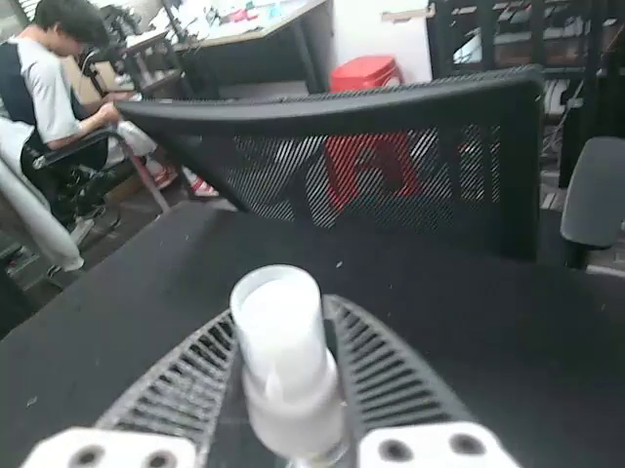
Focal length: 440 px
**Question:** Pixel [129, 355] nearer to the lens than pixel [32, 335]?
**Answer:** Yes.

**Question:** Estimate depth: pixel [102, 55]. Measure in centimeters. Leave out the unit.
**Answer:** 177.4

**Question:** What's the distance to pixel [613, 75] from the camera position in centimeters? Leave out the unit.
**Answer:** 107.2

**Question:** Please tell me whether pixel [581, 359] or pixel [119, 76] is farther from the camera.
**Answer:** pixel [119, 76]

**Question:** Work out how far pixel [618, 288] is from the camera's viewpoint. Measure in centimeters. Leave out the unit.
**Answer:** 38.1

